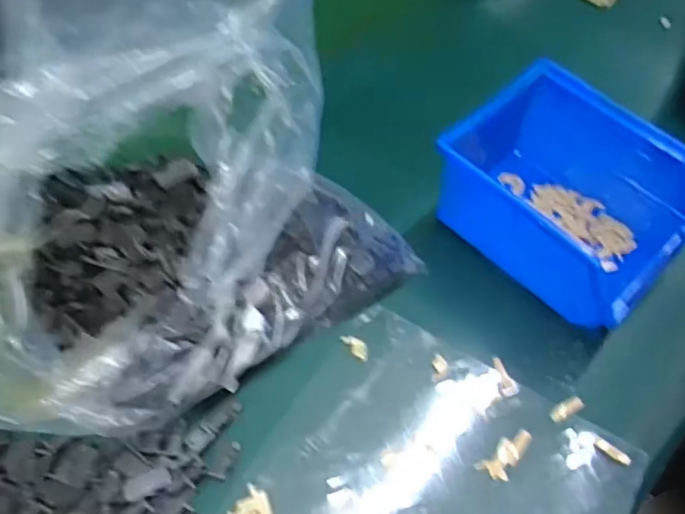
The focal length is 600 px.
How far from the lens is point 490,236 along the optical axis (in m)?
0.361

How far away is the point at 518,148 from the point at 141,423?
0.998ft

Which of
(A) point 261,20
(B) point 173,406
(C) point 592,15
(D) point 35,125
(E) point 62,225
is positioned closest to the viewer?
(D) point 35,125

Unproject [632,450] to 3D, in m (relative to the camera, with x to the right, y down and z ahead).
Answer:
(0.159, 0.106, 0.311)

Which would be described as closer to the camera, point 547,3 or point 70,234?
point 70,234

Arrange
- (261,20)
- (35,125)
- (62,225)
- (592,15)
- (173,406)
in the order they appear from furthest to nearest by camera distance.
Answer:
(592,15)
(62,225)
(173,406)
(261,20)
(35,125)

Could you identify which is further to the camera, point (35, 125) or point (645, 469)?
point (645, 469)

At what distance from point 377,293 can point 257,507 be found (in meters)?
0.143

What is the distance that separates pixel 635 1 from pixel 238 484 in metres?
0.510

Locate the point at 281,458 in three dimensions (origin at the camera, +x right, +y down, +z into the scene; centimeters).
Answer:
(-3.2, 10.8, 31.1)

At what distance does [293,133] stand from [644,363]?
243 millimetres

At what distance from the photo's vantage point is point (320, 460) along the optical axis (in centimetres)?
31.0

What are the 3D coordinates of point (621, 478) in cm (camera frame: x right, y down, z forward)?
(15.0, 11.9, 30.4)

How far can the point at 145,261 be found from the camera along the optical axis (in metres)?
0.340

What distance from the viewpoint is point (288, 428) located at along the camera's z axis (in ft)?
1.049

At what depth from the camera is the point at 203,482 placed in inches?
11.85

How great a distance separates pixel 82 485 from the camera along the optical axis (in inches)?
11.64

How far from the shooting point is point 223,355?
31.1 centimetres

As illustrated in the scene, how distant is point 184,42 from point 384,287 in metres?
0.180

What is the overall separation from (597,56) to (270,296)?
0.362 metres

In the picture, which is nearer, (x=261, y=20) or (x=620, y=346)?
(x=261, y=20)

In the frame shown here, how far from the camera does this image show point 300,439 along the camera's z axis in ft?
1.038

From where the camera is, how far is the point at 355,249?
13.64 inches
